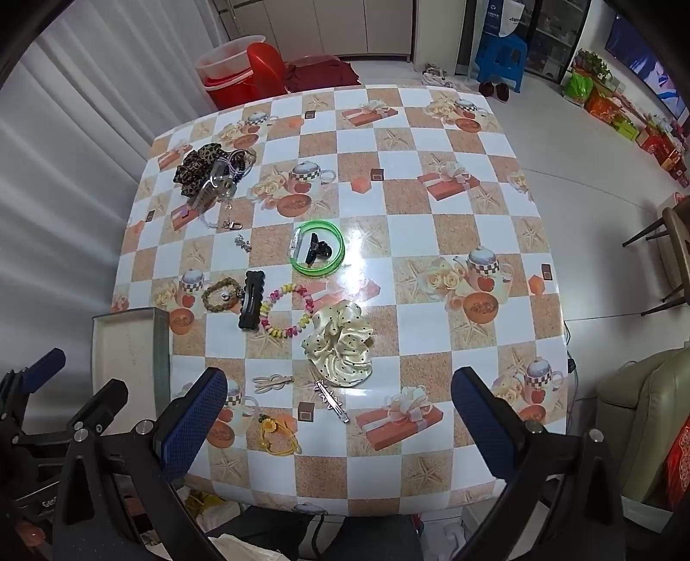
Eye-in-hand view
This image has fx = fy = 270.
The estimated width of the cream dotted scrunchie is 7.8 cm.
In terms of distance to the camera, between the cream dotted scrunchie and the table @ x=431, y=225 the larger belongs to the table.
